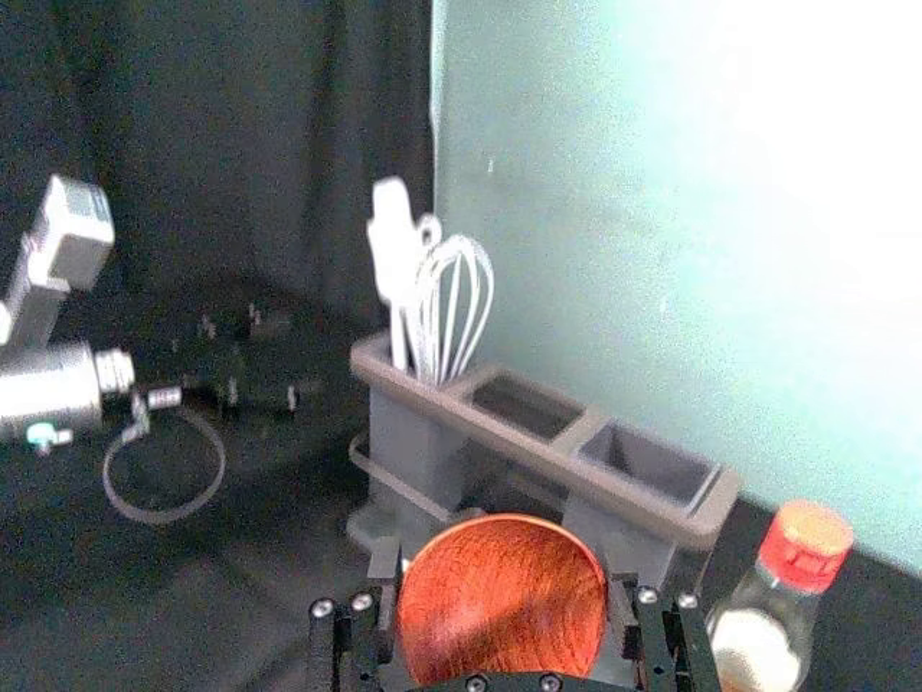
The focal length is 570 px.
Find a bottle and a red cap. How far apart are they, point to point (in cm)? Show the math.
Bottle: at (759, 627), depth ≈ 26.2 cm
Red cap: at (804, 548), depth ≈ 23.5 cm
Offset in the image plane ≈ 4.7 cm
Depth offset = 26.2 - 23.5 = 2.7 cm
Distance = √(offset in the image plane² + depth offset²) = √(4.7² + 2.7²) = 5.4 cm
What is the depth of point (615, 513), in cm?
28.4
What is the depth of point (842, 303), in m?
0.68
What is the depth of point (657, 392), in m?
0.87
